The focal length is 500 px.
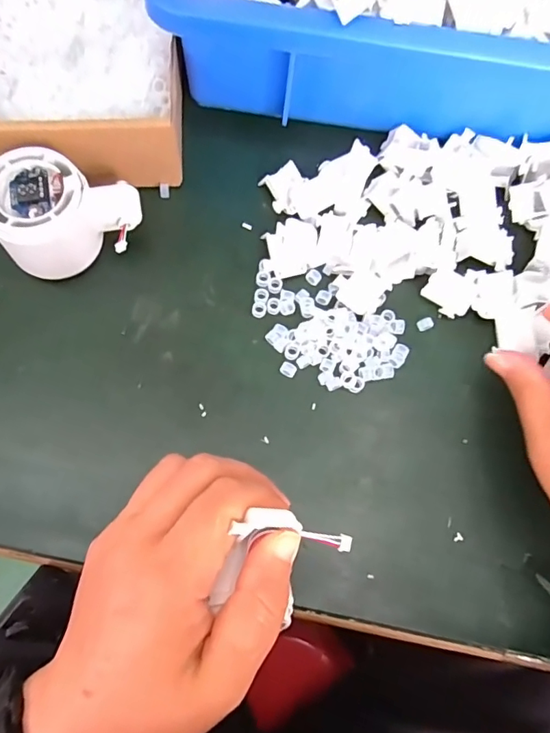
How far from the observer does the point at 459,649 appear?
25.5 centimetres

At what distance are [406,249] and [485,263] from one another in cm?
5.4

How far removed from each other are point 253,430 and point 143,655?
0.138 meters

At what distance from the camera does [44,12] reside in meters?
0.337

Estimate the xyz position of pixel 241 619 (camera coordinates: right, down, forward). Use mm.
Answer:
(-12, 93, 176)

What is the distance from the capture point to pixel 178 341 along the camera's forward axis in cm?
29.9

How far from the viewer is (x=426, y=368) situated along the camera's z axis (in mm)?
305

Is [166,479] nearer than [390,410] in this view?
Yes

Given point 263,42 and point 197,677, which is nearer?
point 197,677

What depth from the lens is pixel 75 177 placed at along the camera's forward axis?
10.80 inches

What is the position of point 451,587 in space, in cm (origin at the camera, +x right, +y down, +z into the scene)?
(9.3, 11.8, 26.3)

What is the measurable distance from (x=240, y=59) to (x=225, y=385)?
0.633 ft

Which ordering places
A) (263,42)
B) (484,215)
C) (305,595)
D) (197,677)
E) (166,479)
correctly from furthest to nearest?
(484,215), (263,42), (305,595), (166,479), (197,677)

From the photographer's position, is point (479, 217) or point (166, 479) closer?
point (166, 479)

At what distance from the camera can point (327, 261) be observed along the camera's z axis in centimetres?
31.9

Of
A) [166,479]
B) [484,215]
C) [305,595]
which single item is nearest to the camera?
[166,479]

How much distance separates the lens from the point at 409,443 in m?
0.291

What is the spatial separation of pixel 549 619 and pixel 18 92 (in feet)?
1.414

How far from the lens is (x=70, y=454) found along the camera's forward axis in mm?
272

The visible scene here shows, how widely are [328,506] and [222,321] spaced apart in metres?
0.127

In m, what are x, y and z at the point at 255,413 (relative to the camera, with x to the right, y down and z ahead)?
(-0.012, 0.028, 0.288)

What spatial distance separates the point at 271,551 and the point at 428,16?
286 millimetres

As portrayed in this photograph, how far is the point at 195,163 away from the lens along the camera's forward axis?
1.141 ft
